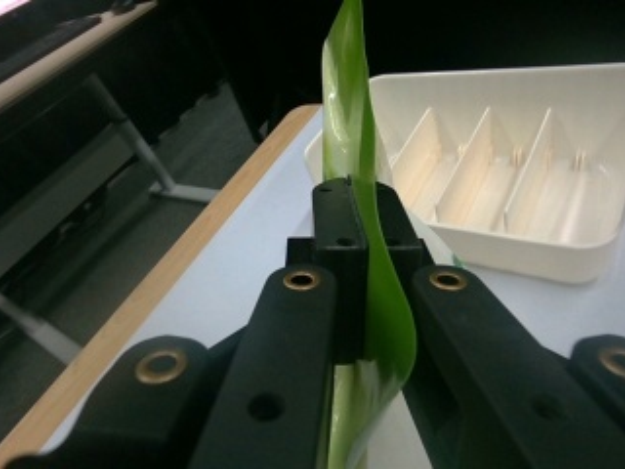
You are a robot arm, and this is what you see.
> Which one is farther, camera-wise: the point at column 10, row 372 or the point at column 28, row 100? Tell me briefly.
The point at column 10, row 372, by depth.
> Find the distance between the point at column 440, row 342 and the point at column 28, row 100. Measure in metres. Answer in a sentence.
That's roughly 1.37 meters.
> Is the point at column 440, row 342 out past 0.033 meters from the camera? (yes/no)
Yes.
> I'd like the distance from the camera to the point at column 0, row 362. Measure in metres. Answer in a sentence.
The depth is 1.55 meters.
> distance from camera to the point at column 188, row 155, in metres? Tell me briefly.
Around 2.19 meters.
> What's the depth to the point at column 141, row 20, in metres? Answer in a sentence.
I'd estimate 1.26 meters.
> Distance from camera to the point at column 22, row 104: does it exceed 2.2 meters? (yes/no)
No.
